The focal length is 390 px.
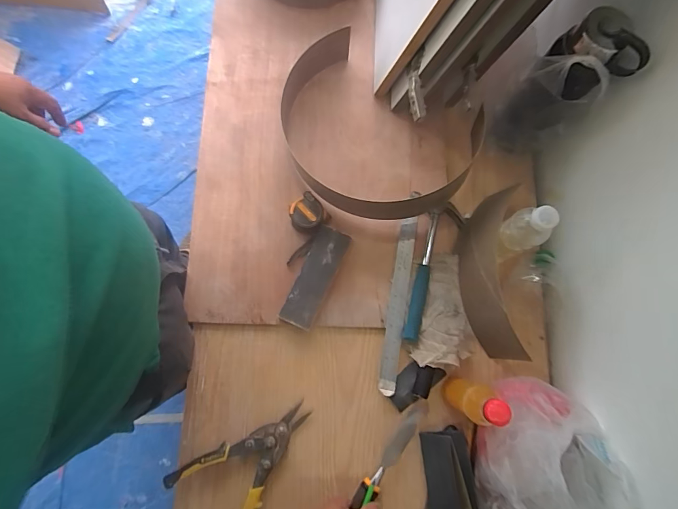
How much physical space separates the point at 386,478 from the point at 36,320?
593 millimetres

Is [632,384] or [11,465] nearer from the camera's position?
[11,465]

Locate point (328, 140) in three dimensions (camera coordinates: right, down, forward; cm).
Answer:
(-2.1, -21.3, 72.6)

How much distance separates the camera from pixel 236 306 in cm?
65.4

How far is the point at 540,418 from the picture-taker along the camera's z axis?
1.778ft

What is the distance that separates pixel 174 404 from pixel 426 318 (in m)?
0.911

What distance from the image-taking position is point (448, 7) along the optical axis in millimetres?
538

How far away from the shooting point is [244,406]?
0.626m

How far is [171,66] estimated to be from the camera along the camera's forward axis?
56.94 inches

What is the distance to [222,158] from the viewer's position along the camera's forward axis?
2.328 ft

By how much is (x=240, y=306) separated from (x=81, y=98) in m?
1.280

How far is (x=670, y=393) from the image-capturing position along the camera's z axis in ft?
1.701

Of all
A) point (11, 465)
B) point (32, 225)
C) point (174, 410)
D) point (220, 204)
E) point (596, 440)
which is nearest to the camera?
point (11, 465)

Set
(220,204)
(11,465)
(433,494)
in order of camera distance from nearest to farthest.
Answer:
(11,465)
(433,494)
(220,204)

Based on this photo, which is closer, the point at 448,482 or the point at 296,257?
the point at 448,482

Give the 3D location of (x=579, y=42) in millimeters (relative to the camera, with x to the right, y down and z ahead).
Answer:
(305, -270, 506)

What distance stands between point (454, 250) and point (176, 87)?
1.260 m

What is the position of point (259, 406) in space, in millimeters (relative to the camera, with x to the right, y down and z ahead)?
(-130, 246, 626)

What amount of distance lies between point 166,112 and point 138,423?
1.063 m

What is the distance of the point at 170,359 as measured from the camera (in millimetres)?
474

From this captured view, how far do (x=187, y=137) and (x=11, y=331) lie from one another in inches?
52.45

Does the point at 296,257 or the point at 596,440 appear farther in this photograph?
the point at 296,257

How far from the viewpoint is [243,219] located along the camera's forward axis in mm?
684
